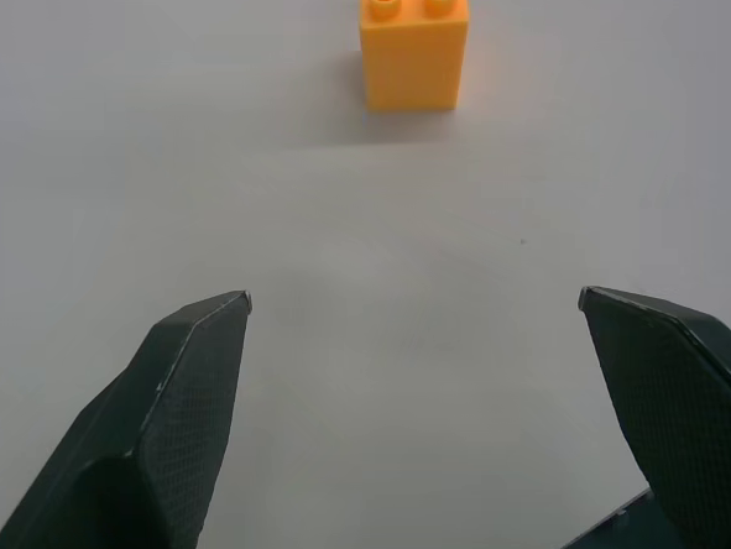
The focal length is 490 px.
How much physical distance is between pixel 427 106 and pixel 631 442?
0.119 m

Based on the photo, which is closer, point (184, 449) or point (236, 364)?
point (184, 449)

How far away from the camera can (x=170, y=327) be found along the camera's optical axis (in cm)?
7.2

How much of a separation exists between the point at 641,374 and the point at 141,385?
75 millimetres

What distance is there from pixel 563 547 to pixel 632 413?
0.134 feet

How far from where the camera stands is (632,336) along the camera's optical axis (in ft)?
0.266

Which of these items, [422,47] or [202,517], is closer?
[202,517]

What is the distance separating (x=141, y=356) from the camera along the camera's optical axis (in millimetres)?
67

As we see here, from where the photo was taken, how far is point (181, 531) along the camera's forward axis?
63 millimetres

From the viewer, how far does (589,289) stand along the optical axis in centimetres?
9.8

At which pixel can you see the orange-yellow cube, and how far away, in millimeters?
(414, 40), 141 millimeters

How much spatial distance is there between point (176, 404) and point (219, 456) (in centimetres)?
1.9

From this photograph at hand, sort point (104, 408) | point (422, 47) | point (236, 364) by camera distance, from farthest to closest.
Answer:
point (422, 47), point (236, 364), point (104, 408)

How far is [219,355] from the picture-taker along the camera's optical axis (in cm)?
8.2

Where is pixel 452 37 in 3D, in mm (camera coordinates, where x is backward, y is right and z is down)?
(-140, 25, -69)

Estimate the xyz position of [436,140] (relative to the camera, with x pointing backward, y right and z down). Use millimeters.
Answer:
(-163, 23, -45)

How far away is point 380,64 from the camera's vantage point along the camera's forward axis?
14.8 centimetres

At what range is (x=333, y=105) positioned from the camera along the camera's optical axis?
6.67 inches
